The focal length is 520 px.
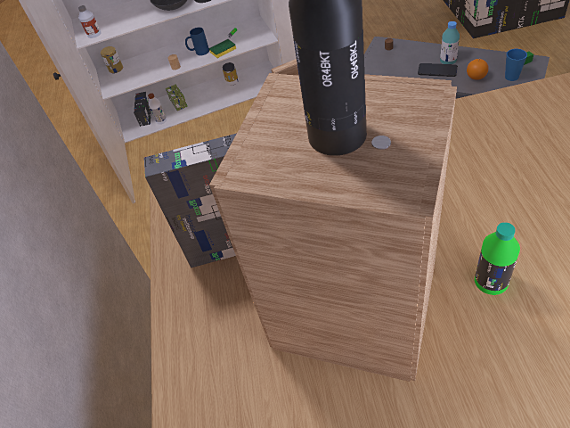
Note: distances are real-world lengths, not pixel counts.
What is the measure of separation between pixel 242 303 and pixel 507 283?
0.52 metres

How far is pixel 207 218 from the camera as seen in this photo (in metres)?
1.04

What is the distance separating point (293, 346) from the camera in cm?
95.5

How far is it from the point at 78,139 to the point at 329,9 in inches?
99.49

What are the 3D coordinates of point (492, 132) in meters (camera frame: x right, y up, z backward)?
(0.510, 0.200, -1.277)

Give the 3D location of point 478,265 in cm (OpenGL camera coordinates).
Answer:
(36.4, -9.6, -97.9)

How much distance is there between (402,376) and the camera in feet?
2.99

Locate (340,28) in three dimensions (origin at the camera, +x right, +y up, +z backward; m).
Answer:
(0.056, 0.186, -0.525)

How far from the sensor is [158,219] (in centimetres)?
125.3

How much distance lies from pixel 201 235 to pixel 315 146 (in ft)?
1.58

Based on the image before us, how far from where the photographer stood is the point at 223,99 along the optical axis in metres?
2.80

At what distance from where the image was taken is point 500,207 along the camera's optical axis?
1129 millimetres

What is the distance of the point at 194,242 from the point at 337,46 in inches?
25.28

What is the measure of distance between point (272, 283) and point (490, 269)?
1.377 feet

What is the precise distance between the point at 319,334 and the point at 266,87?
41.4cm

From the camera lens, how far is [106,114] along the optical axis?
2.44m

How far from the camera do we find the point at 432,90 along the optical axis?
2.330 feet

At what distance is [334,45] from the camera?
21.20 inches
